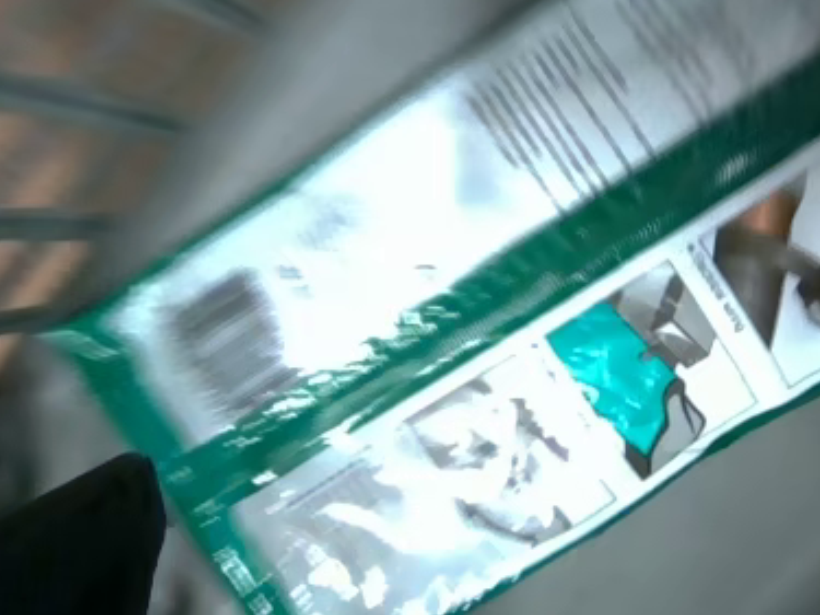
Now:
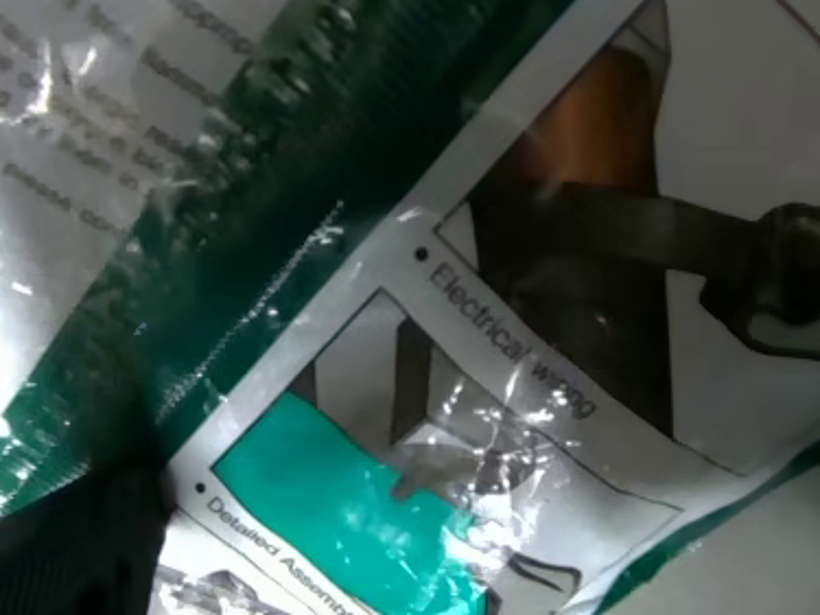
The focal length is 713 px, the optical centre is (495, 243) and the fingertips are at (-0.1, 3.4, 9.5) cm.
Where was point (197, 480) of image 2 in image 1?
[534, 341]
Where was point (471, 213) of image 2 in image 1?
[715, 233]
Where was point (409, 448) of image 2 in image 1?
[659, 334]
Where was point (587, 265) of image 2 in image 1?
[757, 263]
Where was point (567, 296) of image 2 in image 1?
[747, 275]
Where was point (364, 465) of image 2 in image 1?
[629, 340]
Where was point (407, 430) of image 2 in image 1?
[660, 324]
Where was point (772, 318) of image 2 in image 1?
[819, 306]
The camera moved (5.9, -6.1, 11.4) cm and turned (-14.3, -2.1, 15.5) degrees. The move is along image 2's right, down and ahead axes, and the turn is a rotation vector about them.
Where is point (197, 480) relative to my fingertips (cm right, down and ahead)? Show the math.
Same point in image 1: (534, 341)
Lens distortion: small
With the camera's turn undone = (534, 341) rotated by (14.3, 2.1, -15.5) degrees = (561, 147)
Parallax in x = 561 - 197 = 364 px
Pixels from centre = 561 - 495 = 66 px
Depth = (focal length * move right - pixels from centre * move ahead) / parallax = (713 * 5.9 - 66 * 11.4) / 364 = (4206.7 - 752.4) / 364 = 3454.3 / 364 = 9.5 cm
Right of the camera = (x - centre x) * depth / focal length = (197 - 495) * 9.5 / 713 = -4.0 cm
Down from the camera = (y - centre y) * depth / focal length = (480 - 243) * 9.5 / 713 = 3.2 cm
From the fingertips = (right, down, depth) - fingertips = (-4.0, 3.2, 9.5) - (-0.1, 3.4, 9.5) = (-3.9, -0.2, 0.0) cm
Would closing now pinch that exact spot? maybe
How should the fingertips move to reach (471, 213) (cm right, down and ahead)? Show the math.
Same point in image 1: (715, 233)
Lens distortion: small
With the camera's turn undone = (715, 233) rotated by (14.3, 2.1, -15.5) degrees = (719, -15)
Parallax in x = 719 - 471 = 248 px
Pixels from centre = 719 - 495 = 224 px
Depth = (focal length * move right - pixels from centre * move ahead) / parallax = (713 * 5.9 - 224 * 11.4) / 248 = (4206.7 - 2553.6) / 248 = 1653.1 / 248 = 6.7 cm
Right of the camera = (x - centre x) * depth / focal length = (471 - 495) * 6.7 / 713 = -0.2 cm
Down from the camera = (y - centre y) * depth / focal length = (213 - 243) * 6.7 / 713 = -0.3 cm
From the fingertips = (right, down, depth) - fingertips = (-0.2, -0.3, 6.7) - (-0.1, 3.4, 9.5) = (-0.1, -3.7, -2.8) cm
Would closing now pinch that exact spot? no
